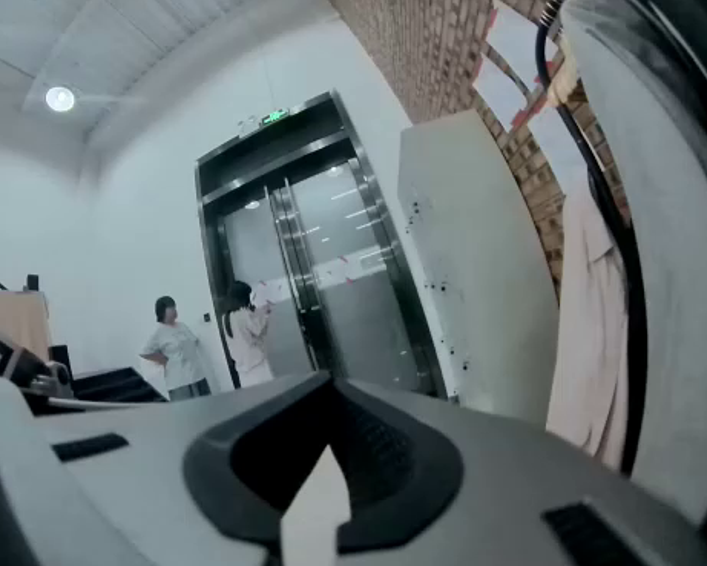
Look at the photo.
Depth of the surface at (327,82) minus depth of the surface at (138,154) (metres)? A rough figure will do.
-0.4 m

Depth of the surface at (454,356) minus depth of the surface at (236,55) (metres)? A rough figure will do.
-0.8 m

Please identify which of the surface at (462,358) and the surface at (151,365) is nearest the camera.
the surface at (462,358)

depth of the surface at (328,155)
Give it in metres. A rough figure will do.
2.2 m

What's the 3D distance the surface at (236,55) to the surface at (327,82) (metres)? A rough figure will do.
2.0 m

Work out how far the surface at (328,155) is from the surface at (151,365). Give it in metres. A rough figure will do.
2.8 m

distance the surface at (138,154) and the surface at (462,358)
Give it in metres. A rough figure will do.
5.1 m

